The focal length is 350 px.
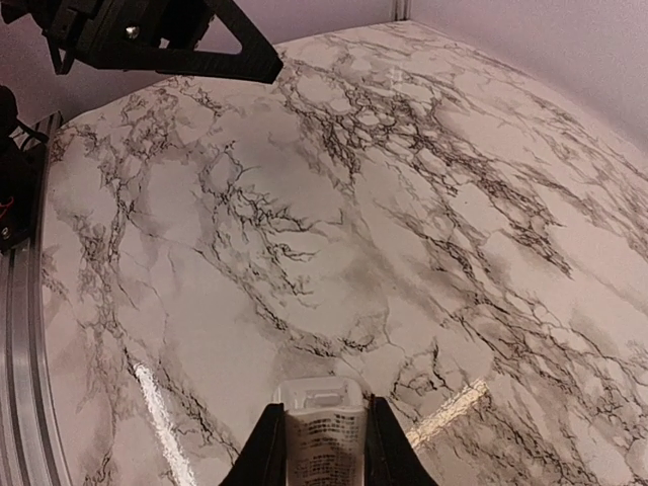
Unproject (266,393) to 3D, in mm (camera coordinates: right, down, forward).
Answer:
(-29, 89, 190)

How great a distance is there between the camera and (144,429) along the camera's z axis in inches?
6.84

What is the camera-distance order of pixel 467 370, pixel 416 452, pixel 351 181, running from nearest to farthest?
pixel 416 452, pixel 467 370, pixel 351 181

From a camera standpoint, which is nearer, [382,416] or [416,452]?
[382,416]

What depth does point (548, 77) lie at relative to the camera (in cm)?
45.7

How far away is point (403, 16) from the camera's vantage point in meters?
0.677

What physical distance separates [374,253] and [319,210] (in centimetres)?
5.9

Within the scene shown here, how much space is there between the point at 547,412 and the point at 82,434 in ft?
0.974

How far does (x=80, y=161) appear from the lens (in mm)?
353

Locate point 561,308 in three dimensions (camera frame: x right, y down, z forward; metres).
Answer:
(0.181, 0.050, 0.211)

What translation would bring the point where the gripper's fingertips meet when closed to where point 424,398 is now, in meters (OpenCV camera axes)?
(0.061, 0.041, 0.089)

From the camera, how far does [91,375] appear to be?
194mm

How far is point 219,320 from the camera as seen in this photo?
22.1 cm

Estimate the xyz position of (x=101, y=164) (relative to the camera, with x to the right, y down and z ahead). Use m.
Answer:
(-0.246, -0.087, 0.343)

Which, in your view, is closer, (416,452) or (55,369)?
(416,452)

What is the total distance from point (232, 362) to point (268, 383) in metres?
0.027

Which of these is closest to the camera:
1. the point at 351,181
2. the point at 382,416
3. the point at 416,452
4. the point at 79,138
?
the point at 382,416

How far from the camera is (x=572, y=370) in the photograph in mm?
181

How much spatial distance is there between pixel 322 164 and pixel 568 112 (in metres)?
0.378

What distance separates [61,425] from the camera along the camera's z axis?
0.556 feet

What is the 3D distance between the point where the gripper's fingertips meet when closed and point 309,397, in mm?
101

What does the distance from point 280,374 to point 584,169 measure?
378mm

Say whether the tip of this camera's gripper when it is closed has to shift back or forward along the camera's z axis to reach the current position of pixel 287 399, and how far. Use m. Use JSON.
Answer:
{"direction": "forward", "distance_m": 0.094}

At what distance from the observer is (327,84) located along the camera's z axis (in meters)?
0.420

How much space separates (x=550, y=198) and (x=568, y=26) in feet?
1.179

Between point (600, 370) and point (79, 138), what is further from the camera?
point (79, 138)

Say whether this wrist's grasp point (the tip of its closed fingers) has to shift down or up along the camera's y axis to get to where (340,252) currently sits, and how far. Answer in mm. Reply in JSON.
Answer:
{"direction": "up", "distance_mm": 42}
